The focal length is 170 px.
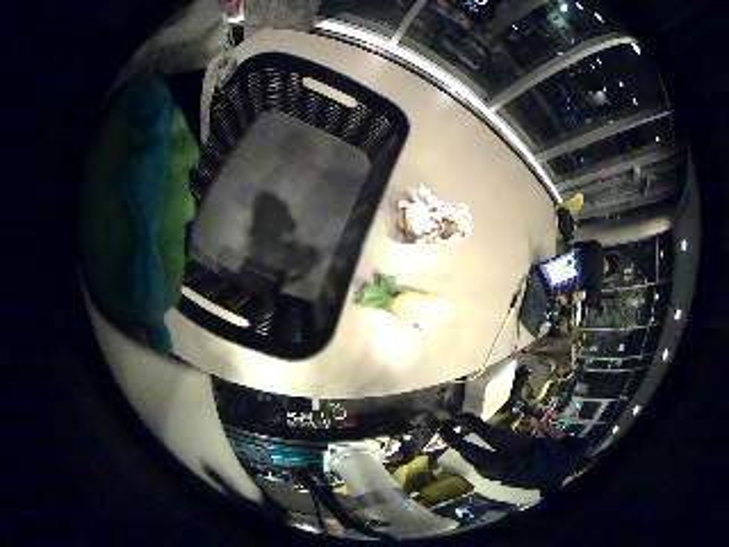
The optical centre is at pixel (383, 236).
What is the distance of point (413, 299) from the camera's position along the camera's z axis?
293 mm

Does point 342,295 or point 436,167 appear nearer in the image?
point 342,295

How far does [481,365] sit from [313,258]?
2.019 feet

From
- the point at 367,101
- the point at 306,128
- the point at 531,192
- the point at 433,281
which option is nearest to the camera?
the point at 367,101

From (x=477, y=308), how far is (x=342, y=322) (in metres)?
0.380

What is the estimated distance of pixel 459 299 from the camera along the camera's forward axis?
40.7cm

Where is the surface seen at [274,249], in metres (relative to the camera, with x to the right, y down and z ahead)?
(-0.186, 0.034, 0.251)

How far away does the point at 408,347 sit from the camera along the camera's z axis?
32.9cm

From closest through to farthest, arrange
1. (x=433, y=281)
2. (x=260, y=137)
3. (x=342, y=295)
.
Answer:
(x=342, y=295) → (x=260, y=137) → (x=433, y=281)

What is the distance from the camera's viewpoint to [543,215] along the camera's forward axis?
0.804 metres

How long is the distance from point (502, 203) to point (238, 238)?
2.533 ft

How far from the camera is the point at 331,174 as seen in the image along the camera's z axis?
1.016ft

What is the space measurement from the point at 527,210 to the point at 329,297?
0.911 meters

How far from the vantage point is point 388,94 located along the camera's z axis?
0.408m

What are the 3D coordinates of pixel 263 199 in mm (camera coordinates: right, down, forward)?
(-213, -51, 253)

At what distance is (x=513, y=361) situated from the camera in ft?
3.399

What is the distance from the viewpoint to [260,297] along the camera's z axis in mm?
224

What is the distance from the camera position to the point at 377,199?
0.677ft

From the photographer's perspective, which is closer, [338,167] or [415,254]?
[338,167]

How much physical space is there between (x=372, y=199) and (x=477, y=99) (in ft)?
6.841

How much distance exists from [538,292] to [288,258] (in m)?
1.006

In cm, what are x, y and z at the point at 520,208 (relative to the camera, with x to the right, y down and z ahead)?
(59.9, -9.1, 64.3)

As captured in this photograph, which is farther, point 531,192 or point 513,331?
point 531,192
